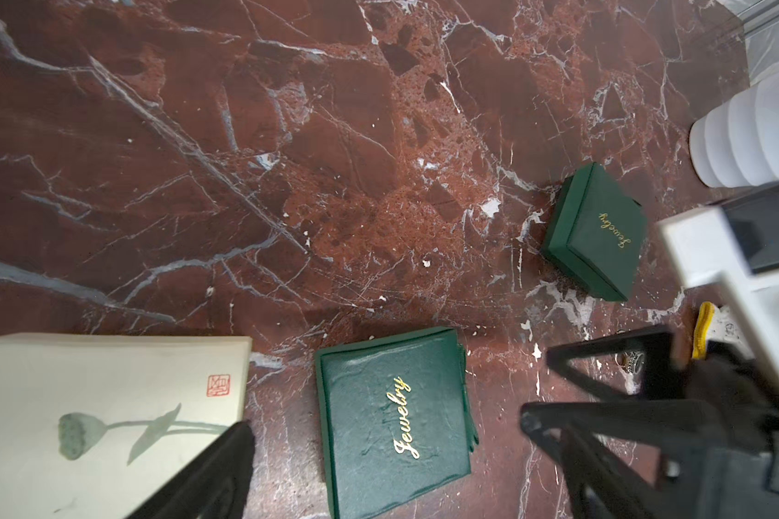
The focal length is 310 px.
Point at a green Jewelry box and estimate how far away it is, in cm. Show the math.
Pixel: (597, 222)
Endpoints: (581, 284), (615, 181)
Size in the image = sqrt((615 - 581)^2 + (284 - 181)^2) = 108 px
Real size: about 9.2 cm
Distance from the camera = focal length * real size / size in the image = 310 * 9.2 / 108 = 26.4 cm
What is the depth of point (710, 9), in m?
0.486
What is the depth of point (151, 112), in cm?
16.9
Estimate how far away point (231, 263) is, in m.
0.178
